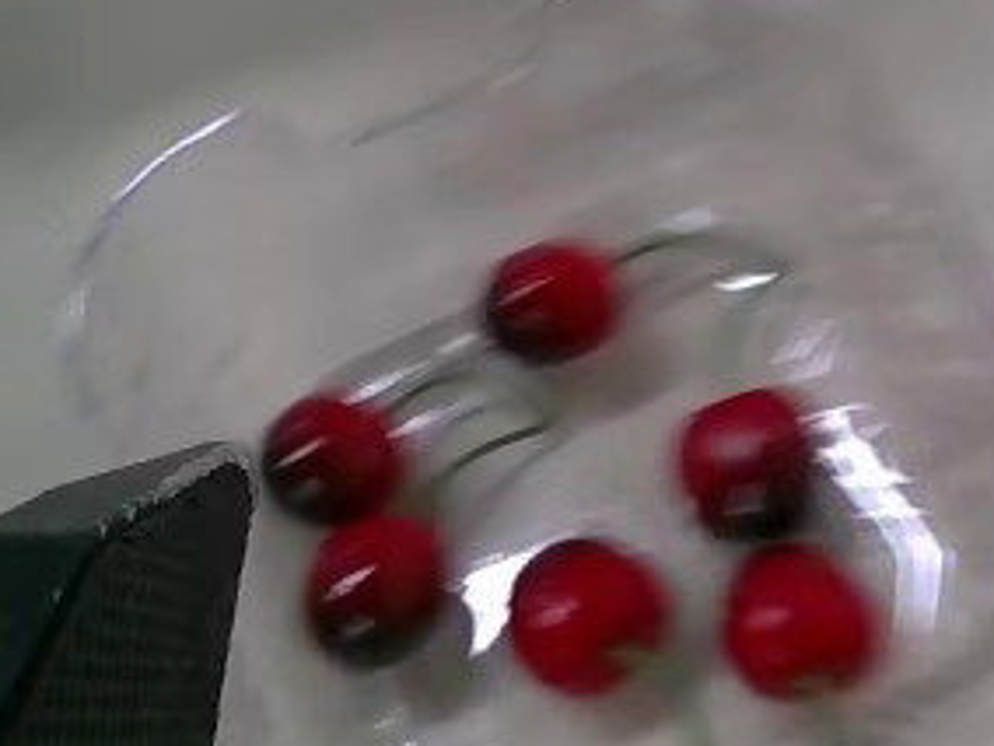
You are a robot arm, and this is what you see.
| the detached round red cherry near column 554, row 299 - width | 2.9 centimeters. |
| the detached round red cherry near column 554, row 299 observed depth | 29.4 centimeters. |
